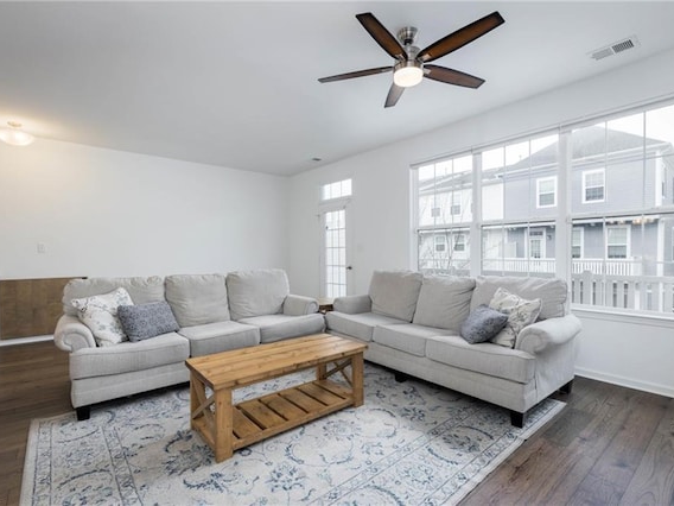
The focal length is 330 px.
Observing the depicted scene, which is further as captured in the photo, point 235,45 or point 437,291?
point 437,291

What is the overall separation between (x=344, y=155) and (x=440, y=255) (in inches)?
90.1

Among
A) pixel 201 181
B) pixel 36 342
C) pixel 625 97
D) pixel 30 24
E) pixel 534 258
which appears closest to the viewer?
pixel 30 24

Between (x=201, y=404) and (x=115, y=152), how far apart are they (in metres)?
4.53

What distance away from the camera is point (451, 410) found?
2.47m

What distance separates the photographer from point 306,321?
362cm

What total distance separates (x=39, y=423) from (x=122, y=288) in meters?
1.14

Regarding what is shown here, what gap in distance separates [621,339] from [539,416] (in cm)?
123

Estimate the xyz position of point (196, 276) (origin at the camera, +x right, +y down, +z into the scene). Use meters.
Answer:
(-1.51, 0.25, 3.59)

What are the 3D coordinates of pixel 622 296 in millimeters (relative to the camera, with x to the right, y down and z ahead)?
(2562, 389, 2979)

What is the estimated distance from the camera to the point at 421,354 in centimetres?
277

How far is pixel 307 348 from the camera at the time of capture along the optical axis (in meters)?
2.51

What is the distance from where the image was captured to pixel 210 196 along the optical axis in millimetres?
5919

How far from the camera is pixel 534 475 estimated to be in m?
1.76

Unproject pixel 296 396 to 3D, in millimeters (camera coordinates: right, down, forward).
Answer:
(-309, 1079, 2513)

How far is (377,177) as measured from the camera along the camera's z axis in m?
5.08

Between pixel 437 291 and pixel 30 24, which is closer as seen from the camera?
pixel 30 24

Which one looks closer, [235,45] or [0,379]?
[235,45]

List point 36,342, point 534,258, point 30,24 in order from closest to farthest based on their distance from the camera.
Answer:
point 30,24, point 534,258, point 36,342

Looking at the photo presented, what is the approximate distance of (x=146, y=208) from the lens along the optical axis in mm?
5273

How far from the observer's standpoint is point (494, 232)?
152 inches

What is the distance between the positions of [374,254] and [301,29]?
3.32 meters

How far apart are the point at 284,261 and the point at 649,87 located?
19.0 ft
